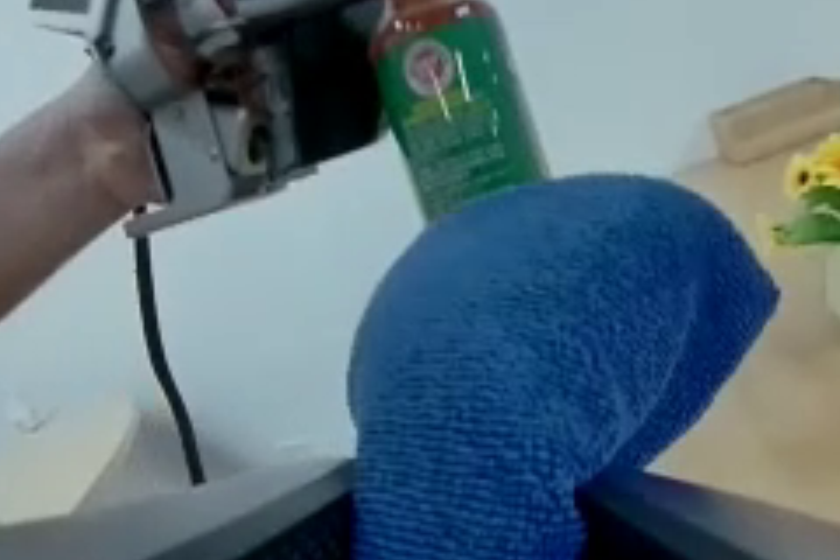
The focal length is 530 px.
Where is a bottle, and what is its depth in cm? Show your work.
Pixel: (442, 61)
Edges: (382, 104), (510, 57)
Size in pixels = √((510 − 382)² + (104 − 57)²) = 136 px
Actual size ≈ 5.1 cm
Distance from the camera = focal length × actual size / size in pixels = 530 × 5.1 / 136 = 19.9 cm
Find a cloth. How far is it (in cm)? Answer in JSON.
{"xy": [558, 327], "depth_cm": 9.5}
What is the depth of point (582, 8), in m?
0.885
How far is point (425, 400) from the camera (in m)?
0.091
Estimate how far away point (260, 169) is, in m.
0.227
